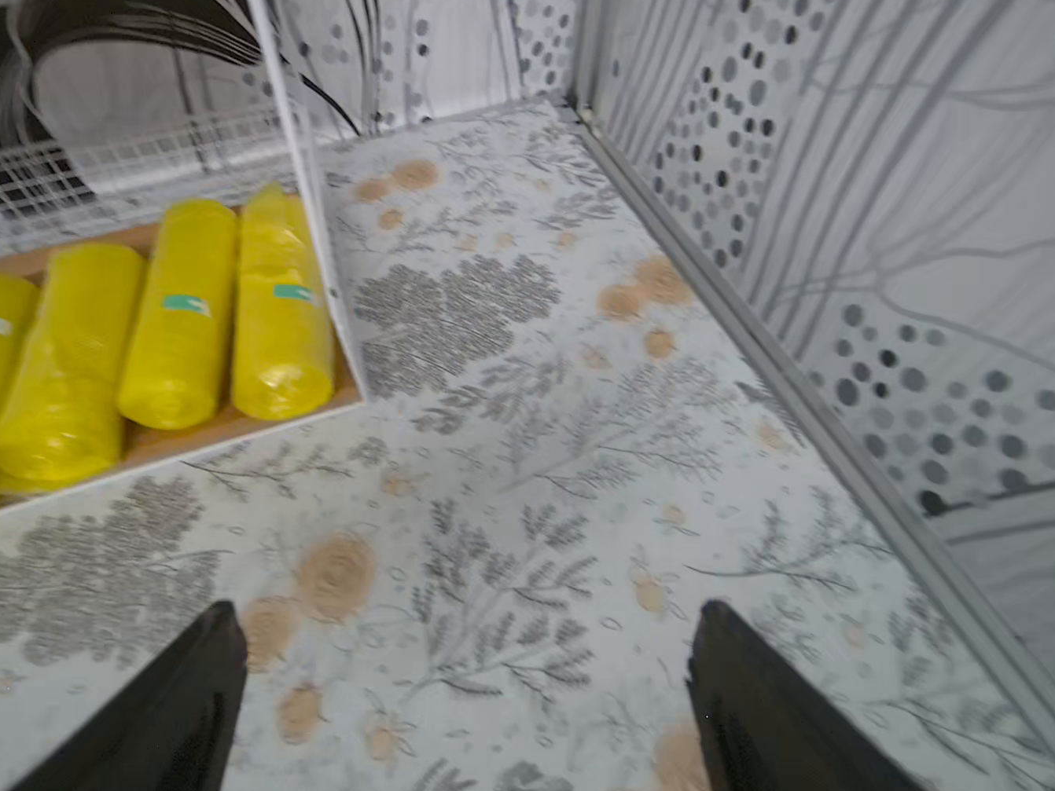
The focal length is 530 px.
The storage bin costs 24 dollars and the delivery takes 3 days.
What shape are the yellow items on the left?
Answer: They are roughly cylindrical.
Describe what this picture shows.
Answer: Several yellow items sit in a shallow box with white edges on a surface with a floral pattern, with a white wire basket behind it and two dark gripper fingers at the bottom.
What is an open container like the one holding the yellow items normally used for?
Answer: It is normally used to hold and store things together.
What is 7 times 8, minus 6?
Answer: It is 50.
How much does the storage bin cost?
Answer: The storage bin costs 24 dollars.
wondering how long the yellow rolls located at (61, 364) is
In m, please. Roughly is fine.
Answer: ~0.14 metres.
